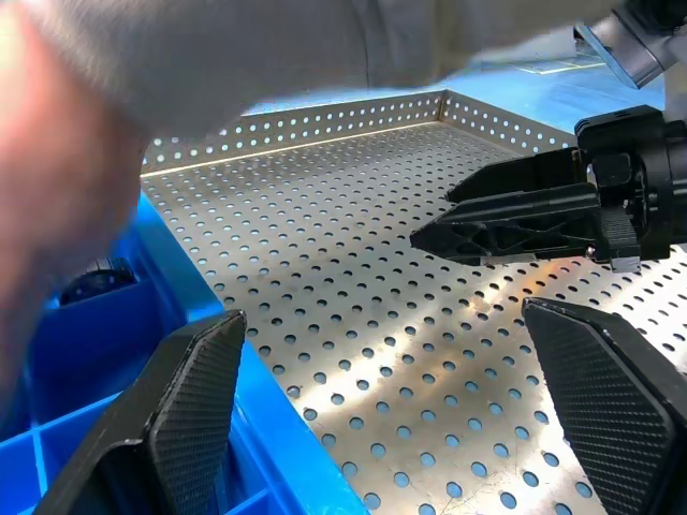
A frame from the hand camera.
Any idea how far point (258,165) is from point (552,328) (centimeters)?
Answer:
42.1cm
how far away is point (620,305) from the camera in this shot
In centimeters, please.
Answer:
32.4cm
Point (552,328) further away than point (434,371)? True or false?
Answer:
false
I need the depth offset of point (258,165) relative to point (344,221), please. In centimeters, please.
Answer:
8.5cm
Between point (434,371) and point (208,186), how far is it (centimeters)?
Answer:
28.8cm
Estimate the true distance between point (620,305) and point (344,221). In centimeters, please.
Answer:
23.3cm
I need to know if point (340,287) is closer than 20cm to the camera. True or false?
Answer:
false
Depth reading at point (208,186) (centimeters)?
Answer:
42.1cm
